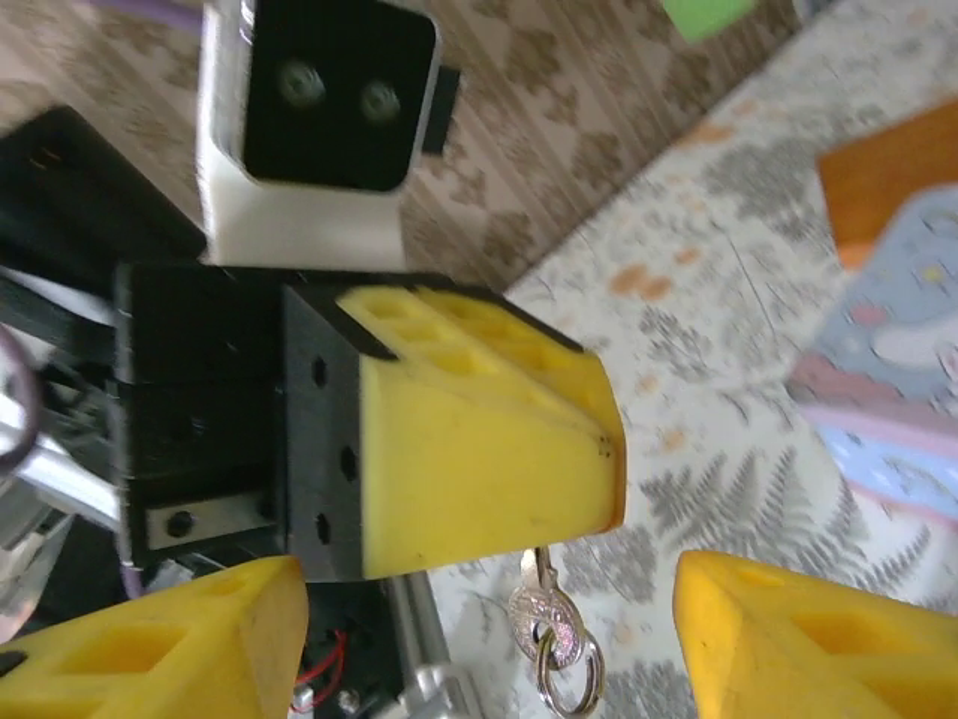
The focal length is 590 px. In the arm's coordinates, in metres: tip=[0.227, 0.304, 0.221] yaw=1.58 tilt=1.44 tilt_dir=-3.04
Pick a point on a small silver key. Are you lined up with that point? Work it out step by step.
Small silver key: pixel (532, 611)
Spot straight below the gripper: (490, 581)
Offset right in the image: about 0.002 m
Offset up in the image: about -0.002 m
Image right, in the arm's axes = (cos(yaw), sin(yaw)) = (cos(1.58), sin(1.58)) = (-0.009, 1.000)
Image up, in the arm's axes = (-sin(yaw), cos(yaw)) = (-1.000, -0.009)
Move = offset right * image right + offset up * image up = 0.002 * (-0.009, 1.000) + (-0.002) * (-1.000, -0.009) = (0.002, 0.002) m
Goal = tip + move = (0.227, 0.304) + (0.002, 0.002) = (0.229, 0.306) m
Distance to move = sqrt(0.002^2 + 0.002^2) = 0.003 m
Lined up (within 0.02 m)? 0.003 < 0.02, so yes
